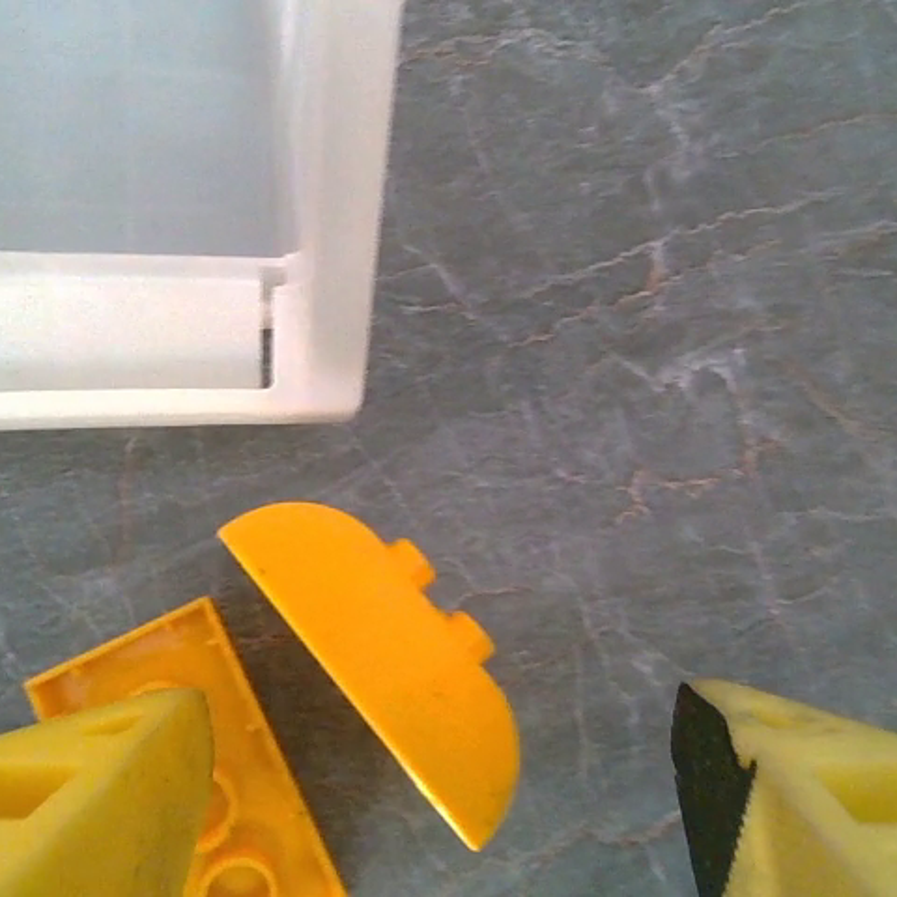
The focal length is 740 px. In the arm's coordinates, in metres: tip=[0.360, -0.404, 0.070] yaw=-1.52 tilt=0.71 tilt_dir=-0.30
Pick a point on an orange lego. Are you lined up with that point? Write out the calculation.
Orange lego: pixel (260, 849)
Spot straight below the gripper: (400, 702)
Error right in the picture ≈ -0.019 m
Error up in the picture ≈ -0.025 m
Picture right, in the arm's axes = (cos(yaw), sin(yaw)) = (cos(-1.52), sin(-1.52)) = (0.051, -0.999)
Picture up, in the arm's axes = (-sin(yaw), cos(yaw)) = (0.999, 0.051)
Move = error right * picture right + error up * picture up = -0.019 * (0.051, -0.999) + (-0.025) * (0.999, 0.051) = (-0.026, 0.018) m
New position = tip + move = (0.360, -0.404) + (-0.026, 0.018) = (0.334, -0.386) m
Length of the move = sqrt((-0.026)^2 + 0.018^2) = 0.032 m
Lined up (within 0.02 m)? 0.032 >= 0.02, so no
